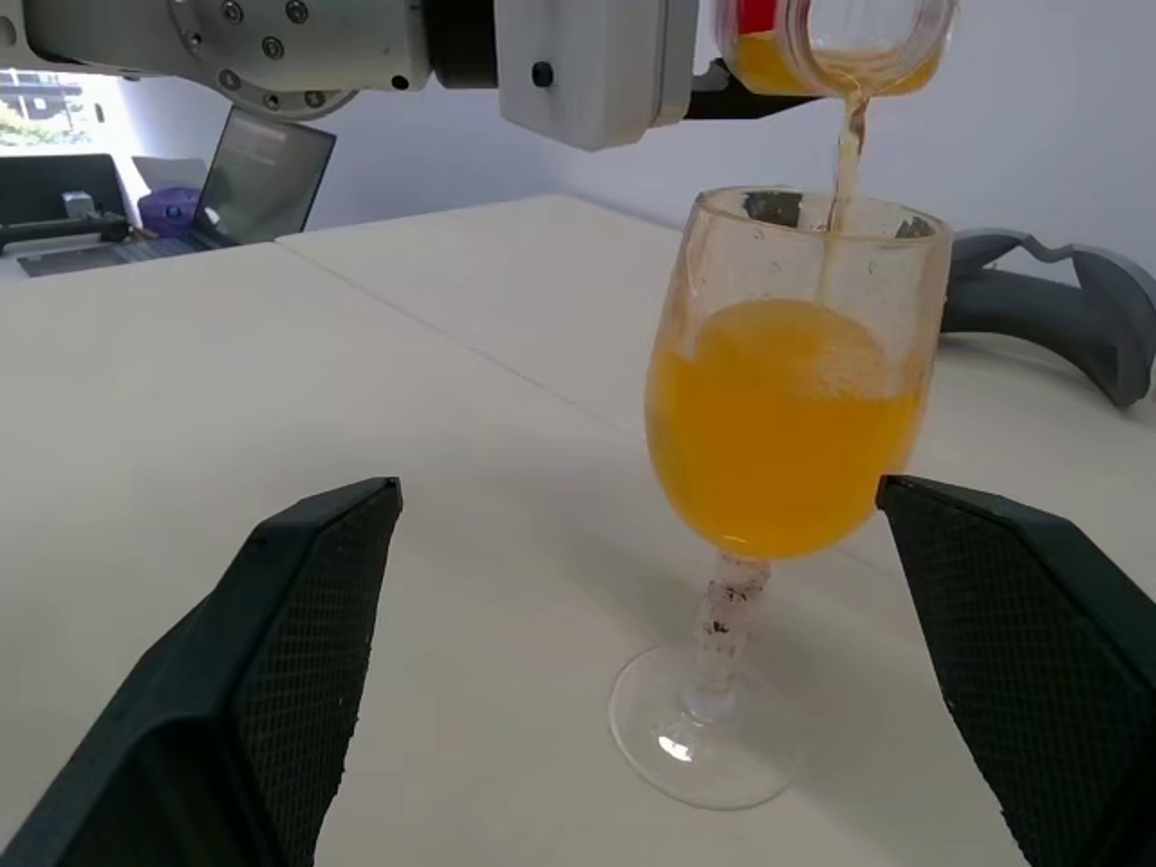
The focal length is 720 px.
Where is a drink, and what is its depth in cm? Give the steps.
Position in the image: (777, 428)
Edges: (646, 405), (902, 451)
Size in pixels = sqrt((902 - 646)^2 + (451 - 405)^2) = 260 px
True size ≈ 6.2 cm
Distance = focal length * true size / size in pixels = 720 * 6.2 / 260 = 17.2 cm
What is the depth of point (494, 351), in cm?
50.5
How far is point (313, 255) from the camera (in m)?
0.663
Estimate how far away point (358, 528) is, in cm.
8.5
